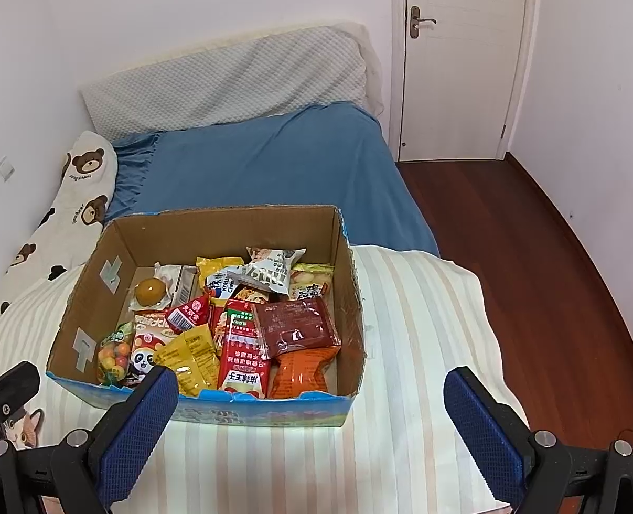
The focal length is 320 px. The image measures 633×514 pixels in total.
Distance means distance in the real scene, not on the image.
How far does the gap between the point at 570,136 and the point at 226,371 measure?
6.560 ft

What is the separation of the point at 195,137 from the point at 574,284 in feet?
6.845

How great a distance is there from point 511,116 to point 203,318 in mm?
2240

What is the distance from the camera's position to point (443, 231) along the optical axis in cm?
157.3

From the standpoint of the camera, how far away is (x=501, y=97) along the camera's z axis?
1645 mm

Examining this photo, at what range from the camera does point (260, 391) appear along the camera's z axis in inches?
13.11

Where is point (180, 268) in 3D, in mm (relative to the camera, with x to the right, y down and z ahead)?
(-196, 15, 436)

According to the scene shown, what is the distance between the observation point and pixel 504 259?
143.4cm

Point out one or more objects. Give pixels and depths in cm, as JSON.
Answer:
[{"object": "dark red packet", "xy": [297, 327], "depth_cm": 35.7}, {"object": "white door", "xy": [459, 41], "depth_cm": 137.6}, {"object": "yellow bag", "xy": [192, 358], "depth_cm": 33.6}, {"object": "striped quilt", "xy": [417, 319], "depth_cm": 42.1}, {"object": "open cardboard box", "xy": [349, 287], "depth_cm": 35.5}, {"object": "orange packet", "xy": [302, 371], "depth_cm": 32.5}]

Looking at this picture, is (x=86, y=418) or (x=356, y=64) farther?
(x=356, y=64)

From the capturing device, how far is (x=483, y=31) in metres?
1.311

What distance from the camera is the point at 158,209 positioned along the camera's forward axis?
1.140 metres

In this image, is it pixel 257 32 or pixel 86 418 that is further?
pixel 257 32

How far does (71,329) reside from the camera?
30.2cm

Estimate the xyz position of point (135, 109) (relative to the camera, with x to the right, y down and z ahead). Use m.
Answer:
(-0.964, -0.808, 1.408)

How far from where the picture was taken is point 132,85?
131.7 centimetres

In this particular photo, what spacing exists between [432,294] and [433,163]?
1.739 metres
